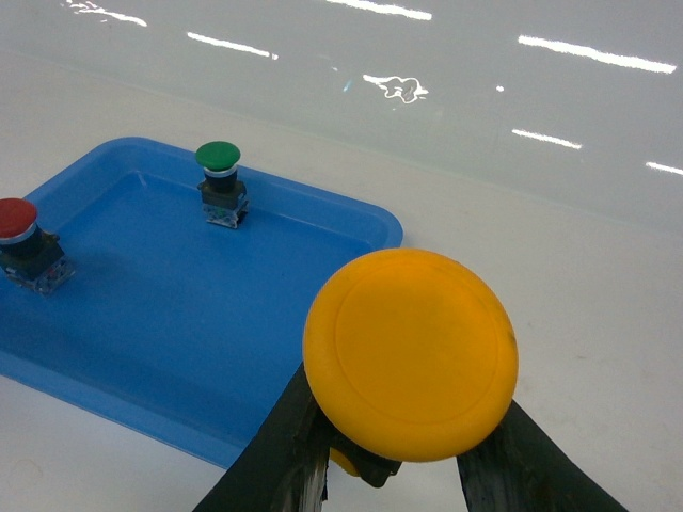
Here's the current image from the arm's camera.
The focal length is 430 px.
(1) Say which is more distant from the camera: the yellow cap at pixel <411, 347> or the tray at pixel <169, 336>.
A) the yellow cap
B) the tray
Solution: B)
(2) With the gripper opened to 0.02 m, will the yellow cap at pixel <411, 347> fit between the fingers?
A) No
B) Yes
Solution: A)
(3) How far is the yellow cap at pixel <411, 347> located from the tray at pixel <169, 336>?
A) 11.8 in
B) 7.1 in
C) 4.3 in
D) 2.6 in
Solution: A)
